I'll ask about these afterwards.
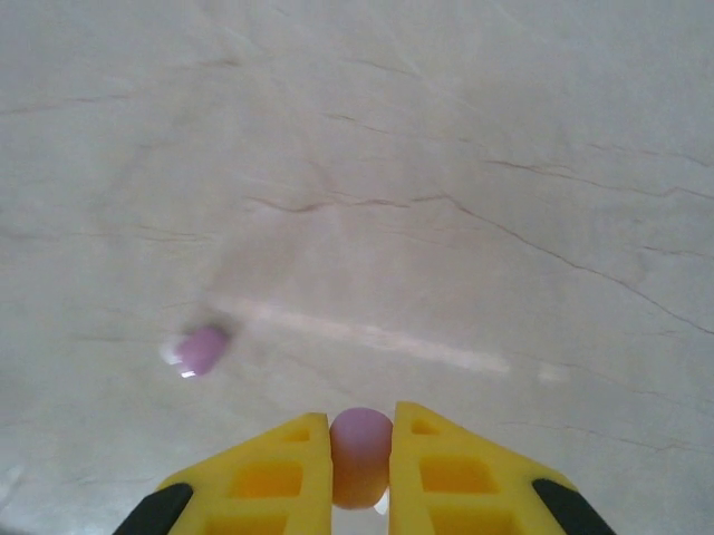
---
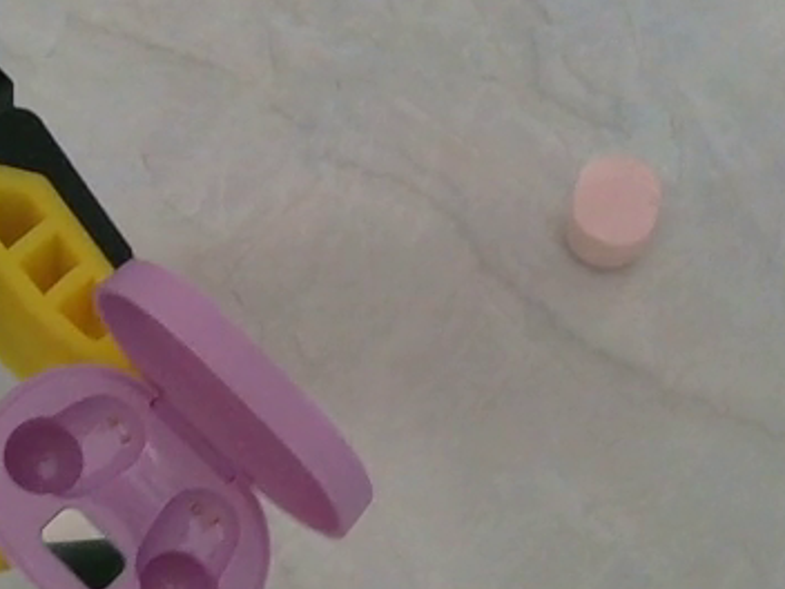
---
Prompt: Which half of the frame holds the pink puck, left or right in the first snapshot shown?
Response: left

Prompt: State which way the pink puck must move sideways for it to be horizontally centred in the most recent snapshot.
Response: left

